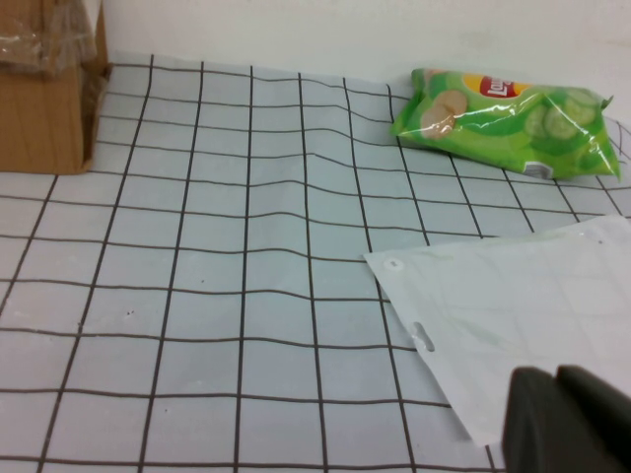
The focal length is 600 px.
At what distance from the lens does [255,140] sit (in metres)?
0.601

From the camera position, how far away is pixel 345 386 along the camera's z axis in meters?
0.398

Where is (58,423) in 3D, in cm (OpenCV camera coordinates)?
(-14.6, 10.0, 34.6)

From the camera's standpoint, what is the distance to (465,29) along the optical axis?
694 mm

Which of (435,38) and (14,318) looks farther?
(435,38)

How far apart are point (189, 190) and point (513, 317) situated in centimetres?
29.1

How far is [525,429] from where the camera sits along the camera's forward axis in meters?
0.102

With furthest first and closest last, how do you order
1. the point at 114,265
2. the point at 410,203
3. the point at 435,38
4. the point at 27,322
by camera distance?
the point at 435,38 → the point at 410,203 → the point at 114,265 → the point at 27,322

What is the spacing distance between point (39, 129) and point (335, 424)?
334 millimetres

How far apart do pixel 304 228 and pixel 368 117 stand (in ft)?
0.713

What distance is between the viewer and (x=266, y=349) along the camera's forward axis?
409mm

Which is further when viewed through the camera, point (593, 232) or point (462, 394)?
point (593, 232)

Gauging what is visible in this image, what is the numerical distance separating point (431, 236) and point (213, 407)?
0.262 metres

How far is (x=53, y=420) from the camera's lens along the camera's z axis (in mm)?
346

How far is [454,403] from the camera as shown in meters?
0.404

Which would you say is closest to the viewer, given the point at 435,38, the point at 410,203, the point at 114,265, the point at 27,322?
the point at 27,322

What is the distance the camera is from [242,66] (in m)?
0.706

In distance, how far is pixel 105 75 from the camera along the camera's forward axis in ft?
2.076

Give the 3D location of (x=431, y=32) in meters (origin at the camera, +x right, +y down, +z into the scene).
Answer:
(0.136, -0.251, 0.695)

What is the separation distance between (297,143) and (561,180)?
0.956ft

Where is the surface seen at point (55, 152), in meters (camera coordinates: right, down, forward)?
(-0.216, -0.081, 0.505)

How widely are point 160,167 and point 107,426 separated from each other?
0.263m

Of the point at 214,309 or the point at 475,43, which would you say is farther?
the point at 475,43
